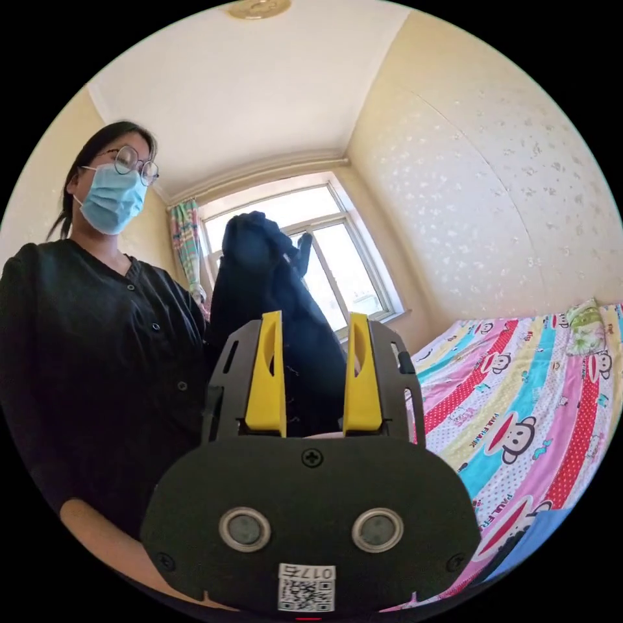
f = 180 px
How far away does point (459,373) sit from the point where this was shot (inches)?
30.7 in

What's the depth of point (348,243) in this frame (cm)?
214.9 cm

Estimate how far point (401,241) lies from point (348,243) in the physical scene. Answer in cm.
65.6 cm

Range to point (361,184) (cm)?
193.7 cm

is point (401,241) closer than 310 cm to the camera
Yes

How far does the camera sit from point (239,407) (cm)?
6.4 cm

